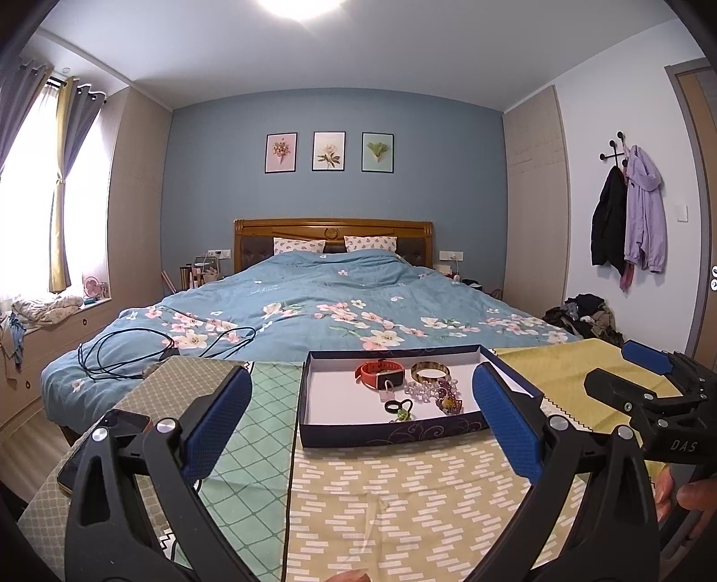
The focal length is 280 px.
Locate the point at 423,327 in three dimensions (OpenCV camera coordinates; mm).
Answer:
(214, 136, 937)

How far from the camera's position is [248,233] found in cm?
231.9

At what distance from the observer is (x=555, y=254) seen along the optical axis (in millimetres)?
1852

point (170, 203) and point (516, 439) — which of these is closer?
point (516, 439)

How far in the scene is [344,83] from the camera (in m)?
2.118

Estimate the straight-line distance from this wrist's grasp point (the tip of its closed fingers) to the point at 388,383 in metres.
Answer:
0.261

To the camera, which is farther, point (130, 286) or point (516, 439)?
point (130, 286)

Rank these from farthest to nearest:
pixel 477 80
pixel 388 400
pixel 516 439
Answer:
pixel 477 80
pixel 388 400
pixel 516 439

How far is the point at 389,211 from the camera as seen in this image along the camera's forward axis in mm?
2459

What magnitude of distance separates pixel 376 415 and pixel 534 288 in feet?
7.900

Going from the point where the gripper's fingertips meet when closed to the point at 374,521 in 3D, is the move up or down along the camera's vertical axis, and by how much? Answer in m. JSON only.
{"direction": "down", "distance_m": 0.147}

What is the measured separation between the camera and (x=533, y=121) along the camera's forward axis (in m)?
1.864

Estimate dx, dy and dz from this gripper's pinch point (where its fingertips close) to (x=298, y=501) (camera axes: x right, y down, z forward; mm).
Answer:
(-52, 141, 43)

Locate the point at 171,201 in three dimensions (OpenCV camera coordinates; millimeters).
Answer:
(-1965, -906, 2263)

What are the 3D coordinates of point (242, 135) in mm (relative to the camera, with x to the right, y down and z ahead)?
(-1167, -1495, 2221)

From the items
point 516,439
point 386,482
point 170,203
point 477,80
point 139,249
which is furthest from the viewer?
point 170,203

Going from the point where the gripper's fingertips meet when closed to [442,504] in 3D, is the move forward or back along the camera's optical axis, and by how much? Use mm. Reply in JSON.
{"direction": "forward", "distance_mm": 42}

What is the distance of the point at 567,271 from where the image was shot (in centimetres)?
171.4

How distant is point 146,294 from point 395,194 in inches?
102.96

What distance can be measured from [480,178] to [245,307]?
2491mm

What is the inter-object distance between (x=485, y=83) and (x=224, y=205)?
274.0 centimetres

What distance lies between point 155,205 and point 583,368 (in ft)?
10.630

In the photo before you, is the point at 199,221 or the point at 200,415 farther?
the point at 199,221

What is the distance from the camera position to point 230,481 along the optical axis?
0.593 ft

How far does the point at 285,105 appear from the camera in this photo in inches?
86.63

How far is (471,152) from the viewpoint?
7.886ft

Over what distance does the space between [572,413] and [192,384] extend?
1.773 feet
